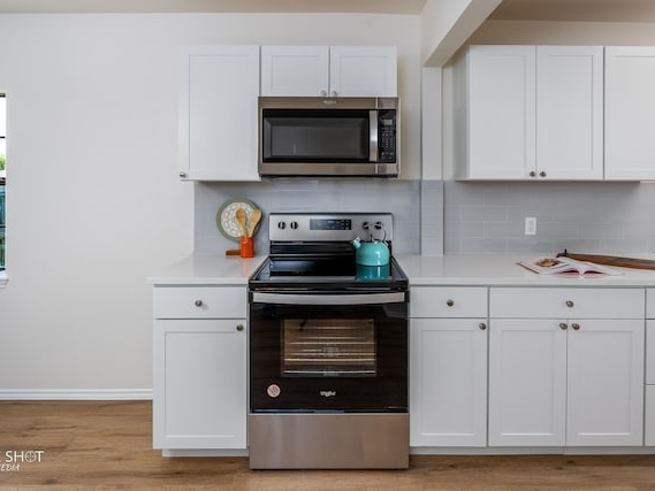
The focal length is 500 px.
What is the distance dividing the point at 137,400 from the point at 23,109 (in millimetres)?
1823

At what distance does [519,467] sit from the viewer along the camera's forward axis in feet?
7.32

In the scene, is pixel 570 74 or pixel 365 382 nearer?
pixel 365 382

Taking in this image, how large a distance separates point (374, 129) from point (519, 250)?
3.88ft

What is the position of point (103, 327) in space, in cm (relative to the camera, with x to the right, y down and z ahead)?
(-133, 49, 296)

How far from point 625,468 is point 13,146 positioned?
356 cm

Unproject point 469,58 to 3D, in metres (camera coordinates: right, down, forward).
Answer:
(0.72, -0.95, 2.56)

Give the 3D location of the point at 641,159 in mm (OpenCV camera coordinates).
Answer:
(1596, -439, 2585)

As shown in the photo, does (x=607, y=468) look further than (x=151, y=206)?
No

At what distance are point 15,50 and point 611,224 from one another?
359cm

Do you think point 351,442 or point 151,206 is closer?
point 351,442

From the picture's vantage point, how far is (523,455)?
2327mm

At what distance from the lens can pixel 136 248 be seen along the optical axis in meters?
2.95

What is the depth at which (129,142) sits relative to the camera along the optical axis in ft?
9.55

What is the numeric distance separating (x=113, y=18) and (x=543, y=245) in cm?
282

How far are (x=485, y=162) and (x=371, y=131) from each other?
2.02 ft

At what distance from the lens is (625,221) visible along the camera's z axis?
2.94 metres

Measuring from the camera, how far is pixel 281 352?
6.93 ft

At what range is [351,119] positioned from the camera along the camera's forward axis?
2474 millimetres

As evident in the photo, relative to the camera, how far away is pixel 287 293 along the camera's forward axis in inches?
81.5

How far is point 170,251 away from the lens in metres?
2.96
